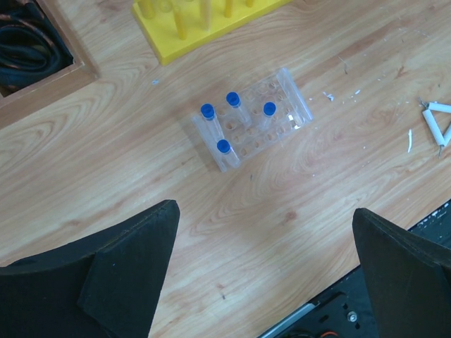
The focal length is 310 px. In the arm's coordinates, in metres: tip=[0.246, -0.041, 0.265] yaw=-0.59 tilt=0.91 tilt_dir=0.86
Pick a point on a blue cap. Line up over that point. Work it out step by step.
Blue cap: at (269, 105)
Going straight down, the gripper lands at: (235, 191)
Gap right in the image: about 0.028 m
Gap up in the image: about 0.093 m
Image right, in the arm's axes = (cos(yaw), sin(yaw)) = (cos(-0.59), sin(-0.59)) = (0.831, -0.556)
Image up, in the arm's axes = (-sin(yaw), cos(yaw)) = (0.556, 0.831)
Move = gap right * image right + gap up * image up = 0.028 * (0.831, -0.556) + 0.093 * (0.556, 0.831) = (0.075, 0.062) m
New position = tip + move = (0.246, -0.041) + (0.075, 0.062) = (0.321, 0.021) m
Distance to move = sqrt(0.075^2 + 0.062^2) = 0.097 m
Lined up to begin with (within 0.02 m)? 0.097 >= 0.02, so no
